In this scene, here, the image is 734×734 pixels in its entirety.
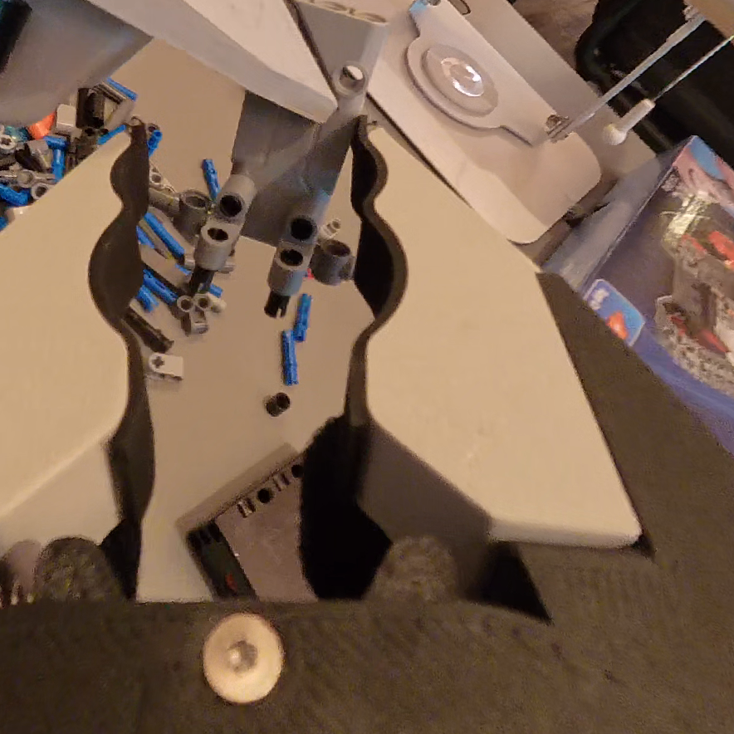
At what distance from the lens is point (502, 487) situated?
2.90 inches

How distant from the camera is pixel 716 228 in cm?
42.4

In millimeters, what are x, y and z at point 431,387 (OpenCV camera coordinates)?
(6, 1, 81)

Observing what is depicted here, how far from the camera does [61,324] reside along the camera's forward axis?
0.260 feet

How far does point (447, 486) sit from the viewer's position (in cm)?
7.3

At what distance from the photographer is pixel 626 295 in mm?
341

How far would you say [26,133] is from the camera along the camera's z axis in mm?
257

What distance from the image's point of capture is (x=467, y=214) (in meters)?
0.106

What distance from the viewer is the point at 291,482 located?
0.246 meters

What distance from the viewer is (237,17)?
106mm
